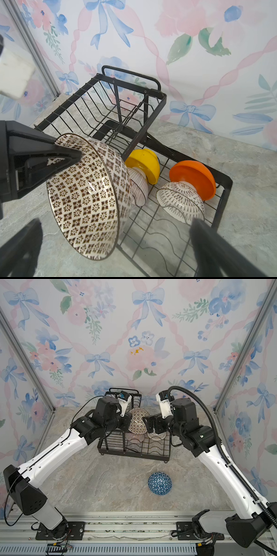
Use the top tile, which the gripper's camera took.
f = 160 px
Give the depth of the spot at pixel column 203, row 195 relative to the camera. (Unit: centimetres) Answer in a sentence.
The range from the camera to the spot at pixel column 203, row 195 is 42.3 cm.
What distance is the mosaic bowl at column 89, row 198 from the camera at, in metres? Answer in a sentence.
Seen from the camera, the mosaic bowl at column 89, row 198 lies at a depth of 0.195 m.
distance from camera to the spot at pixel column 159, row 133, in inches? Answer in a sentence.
The depth of the spot at pixel column 159, row 133 is 23.6 in.
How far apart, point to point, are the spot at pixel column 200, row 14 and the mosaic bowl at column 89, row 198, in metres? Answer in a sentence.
From the spot at pixel column 200, row 14 to the mosaic bowl at column 89, row 198 it is 0.432 m.
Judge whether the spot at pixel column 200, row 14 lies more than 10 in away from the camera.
Yes.
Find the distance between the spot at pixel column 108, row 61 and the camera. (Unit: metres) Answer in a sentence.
The spot at pixel column 108, row 61 sits 0.556 m from the camera.
